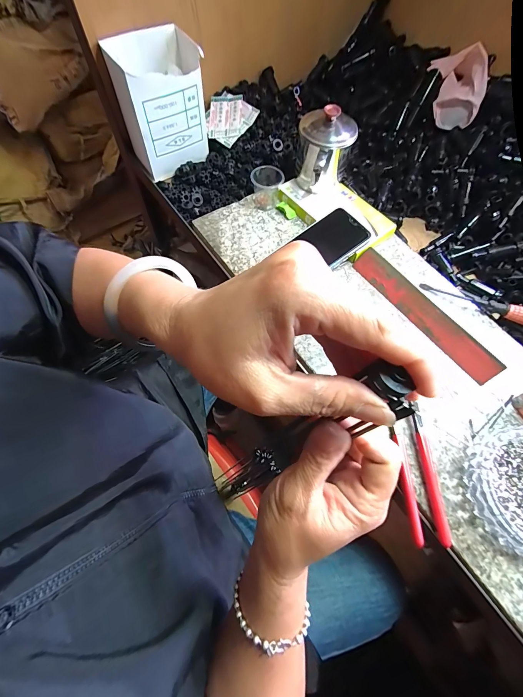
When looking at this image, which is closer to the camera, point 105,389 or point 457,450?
point 105,389

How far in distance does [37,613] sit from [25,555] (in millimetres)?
39

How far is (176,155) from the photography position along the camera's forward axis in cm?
52.8

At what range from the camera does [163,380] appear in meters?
0.506

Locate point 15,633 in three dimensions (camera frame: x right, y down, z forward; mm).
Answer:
(-122, 142, 149)

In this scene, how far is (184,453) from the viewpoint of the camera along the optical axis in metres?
0.342

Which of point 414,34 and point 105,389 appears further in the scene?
point 414,34

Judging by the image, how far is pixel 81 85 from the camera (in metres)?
0.769

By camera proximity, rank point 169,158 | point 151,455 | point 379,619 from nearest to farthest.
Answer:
1. point 151,455
2. point 379,619
3. point 169,158

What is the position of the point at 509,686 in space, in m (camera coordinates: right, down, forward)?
(0.560, 0.763, 0.677)

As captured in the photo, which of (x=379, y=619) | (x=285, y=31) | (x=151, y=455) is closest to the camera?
(x=151, y=455)

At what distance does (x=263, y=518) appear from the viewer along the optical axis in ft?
0.597

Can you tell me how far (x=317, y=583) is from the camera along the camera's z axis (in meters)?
0.401

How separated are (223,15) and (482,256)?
602 mm

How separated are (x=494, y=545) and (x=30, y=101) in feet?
3.843

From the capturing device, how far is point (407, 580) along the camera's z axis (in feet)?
2.833

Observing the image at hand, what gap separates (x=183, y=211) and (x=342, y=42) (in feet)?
1.854

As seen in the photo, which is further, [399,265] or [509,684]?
[509,684]

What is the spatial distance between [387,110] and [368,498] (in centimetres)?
72.8

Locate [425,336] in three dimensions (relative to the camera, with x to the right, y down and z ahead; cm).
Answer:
(22.0, -1.6, 40.5)

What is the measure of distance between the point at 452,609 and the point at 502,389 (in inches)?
30.78

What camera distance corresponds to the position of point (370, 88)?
612mm

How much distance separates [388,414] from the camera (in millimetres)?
127
